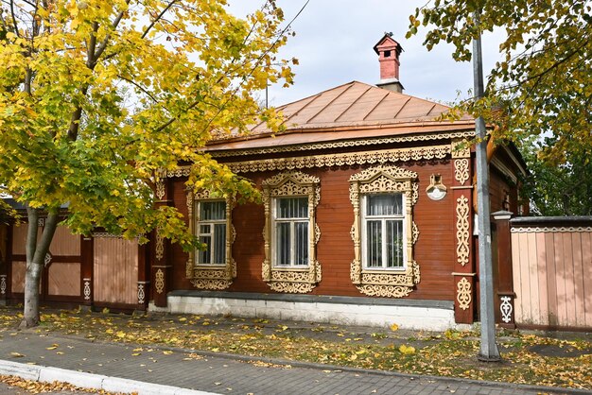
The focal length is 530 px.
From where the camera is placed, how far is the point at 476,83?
302 inches

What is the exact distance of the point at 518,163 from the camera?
14.2 meters

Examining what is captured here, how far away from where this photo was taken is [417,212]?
35.2 ft

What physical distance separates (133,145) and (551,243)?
784 centimetres

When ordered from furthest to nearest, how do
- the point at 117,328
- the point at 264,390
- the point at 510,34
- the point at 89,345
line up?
the point at 117,328
the point at 89,345
the point at 510,34
the point at 264,390

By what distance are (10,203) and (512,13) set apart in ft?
50.2

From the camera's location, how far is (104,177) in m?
8.77

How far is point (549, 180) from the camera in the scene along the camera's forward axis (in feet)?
61.0

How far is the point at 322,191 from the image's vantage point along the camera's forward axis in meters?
11.7

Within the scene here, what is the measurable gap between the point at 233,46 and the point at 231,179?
256 cm

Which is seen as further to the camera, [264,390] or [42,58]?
[42,58]

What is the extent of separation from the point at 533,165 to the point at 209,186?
1413cm

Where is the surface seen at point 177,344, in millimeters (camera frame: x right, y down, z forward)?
(-2053, 2544, 9109)

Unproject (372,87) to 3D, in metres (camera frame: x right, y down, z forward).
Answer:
(2.09, -3.03, 14.48)

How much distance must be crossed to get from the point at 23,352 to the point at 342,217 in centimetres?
653

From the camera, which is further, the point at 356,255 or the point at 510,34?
the point at 356,255

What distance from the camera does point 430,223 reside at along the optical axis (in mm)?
10594

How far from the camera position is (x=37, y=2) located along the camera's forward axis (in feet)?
35.4

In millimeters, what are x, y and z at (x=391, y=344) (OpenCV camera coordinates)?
(1648, 2524, 9039)

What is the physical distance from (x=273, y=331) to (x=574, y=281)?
5.64 metres

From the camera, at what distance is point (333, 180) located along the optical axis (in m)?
11.6

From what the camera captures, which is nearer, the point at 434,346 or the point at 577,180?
the point at 434,346

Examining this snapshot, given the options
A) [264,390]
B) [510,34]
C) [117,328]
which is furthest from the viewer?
[117,328]
